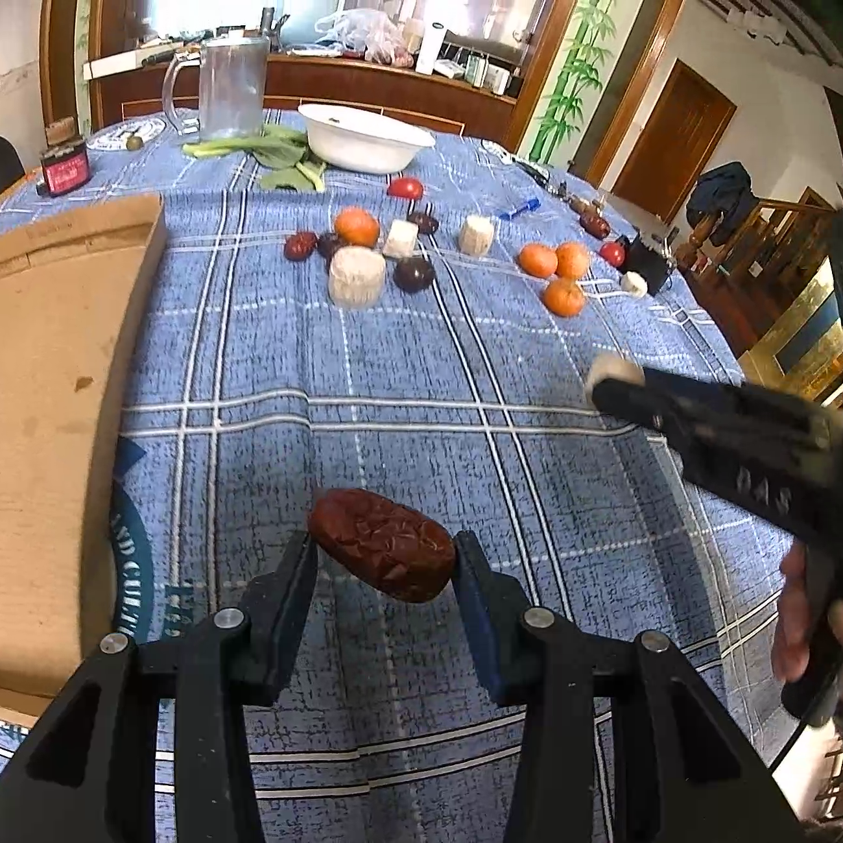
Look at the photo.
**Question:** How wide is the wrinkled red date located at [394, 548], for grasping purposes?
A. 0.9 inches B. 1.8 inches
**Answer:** A. 0.9 inches

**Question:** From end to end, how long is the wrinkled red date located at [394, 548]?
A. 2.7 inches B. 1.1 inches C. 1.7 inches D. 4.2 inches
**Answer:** C. 1.7 inches

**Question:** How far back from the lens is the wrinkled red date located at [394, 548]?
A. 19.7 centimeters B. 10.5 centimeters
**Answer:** B. 10.5 centimeters

